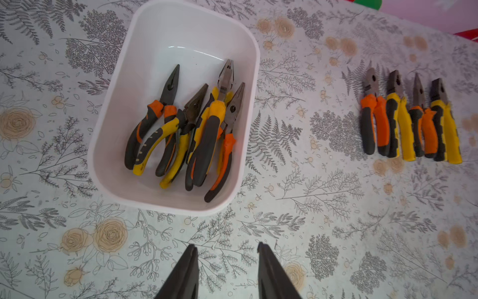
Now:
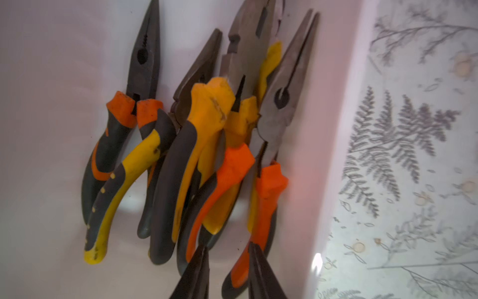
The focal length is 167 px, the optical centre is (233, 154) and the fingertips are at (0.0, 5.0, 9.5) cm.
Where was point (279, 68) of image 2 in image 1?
[232, 99]
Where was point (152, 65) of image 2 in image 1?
[174, 92]
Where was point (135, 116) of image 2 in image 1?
[162, 112]
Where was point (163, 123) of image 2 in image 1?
[181, 115]
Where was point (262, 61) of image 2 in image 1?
[225, 97]
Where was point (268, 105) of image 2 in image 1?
[228, 111]
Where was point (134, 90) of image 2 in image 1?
[163, 101]
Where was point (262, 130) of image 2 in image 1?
[225, 120]
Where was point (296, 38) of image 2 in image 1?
[238, 91]
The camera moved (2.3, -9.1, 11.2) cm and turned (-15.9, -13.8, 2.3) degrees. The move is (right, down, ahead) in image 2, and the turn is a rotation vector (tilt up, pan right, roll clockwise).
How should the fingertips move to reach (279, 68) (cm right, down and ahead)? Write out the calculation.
Same point in image 1: (232, 99)
Lens distortion: small, but non-square pixels can throw off triangulation
Estimated depth: about 9.0 cm
Right of the camera: about 2.5 cm
Down from the camera: about -4.4 cm
From the fingertips = (right, down, depth) - fingertips = (2.5, -4.4, 9.0) - (0.0, 5.0, 9.5) = (2.5, -9.4, -0.5) cm
Would the fingertips close on that exact spot? no
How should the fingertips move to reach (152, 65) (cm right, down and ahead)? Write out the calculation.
Same point in image 1: (174, 92)
Lens distortion: small
Corrected for the turn = (174, 92) rotated by (15.9, 13.8, -2.3) degrees = (208, 39)
Parallax in x = 208 - 152 = 56 px
Pixels from centre = 208 - 233 = -25 px
Depth = (focal length * move right - pixels from centre * move ahead) / parallax = (167 * 2.3 - (-25) * 11.2) / 56 = (384.1 - (-280)) / 56 = 664.1 / 56 = 11.9 cm
Right of the camera: about -5.8 cm
Down from the camera: about -6.0 cm
From the fingertips = (right, down, depth) - fingertips = (-5.8, -6.0, 11.9) - (0.0, 5.0, 9.5) = (-5.8, -11.0, 2.4) cm
Would the fingertips close on that exact spot? no
